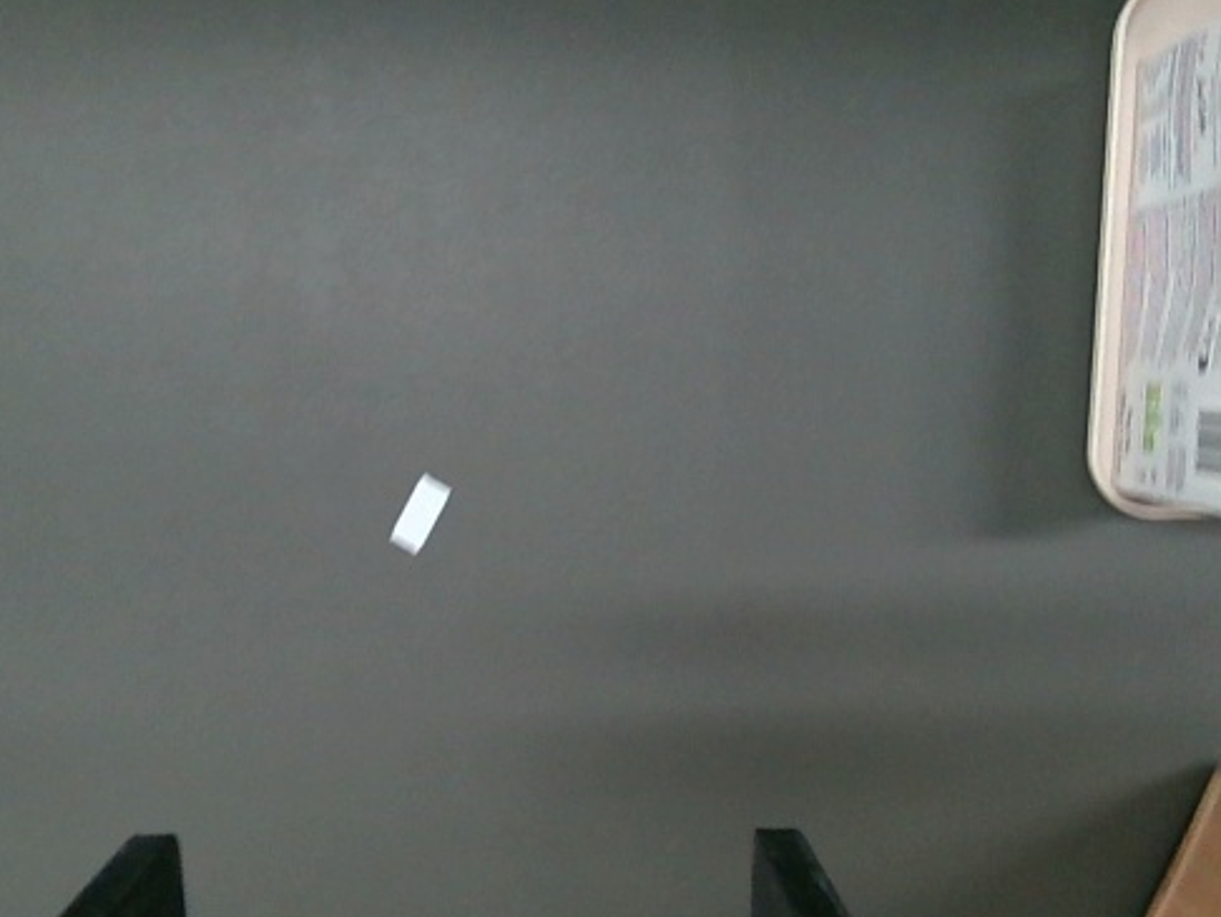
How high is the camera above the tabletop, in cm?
51.2 cm
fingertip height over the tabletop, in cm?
35.9 cm
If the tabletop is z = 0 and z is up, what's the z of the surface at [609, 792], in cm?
0.0 cm
